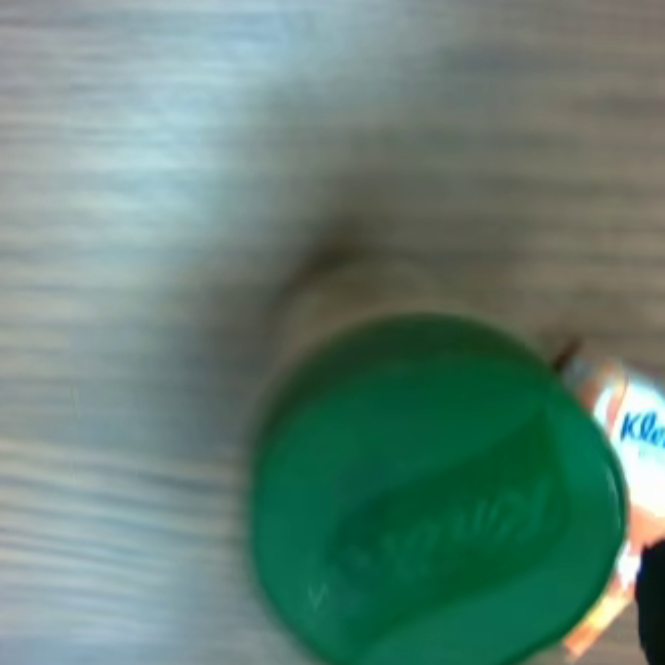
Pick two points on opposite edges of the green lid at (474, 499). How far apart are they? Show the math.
Actual size ≈ 6.0 cm
Opposite edges: (254, 499), (625, 499)
Apparent size = 625 − 254 = 371 px
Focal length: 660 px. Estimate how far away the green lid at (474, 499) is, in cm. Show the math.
Depth = focal length × actual size / apparent size = 660 × 6.0 / 371 = 10.7 cm
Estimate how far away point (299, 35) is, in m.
0.161
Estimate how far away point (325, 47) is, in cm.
16.2
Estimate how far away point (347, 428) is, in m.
0.100
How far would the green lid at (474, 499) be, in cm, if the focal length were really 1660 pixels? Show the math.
Depth = focal length × actual size / apparent size = 1660 × 6.0 / 371 = 26.8 cm
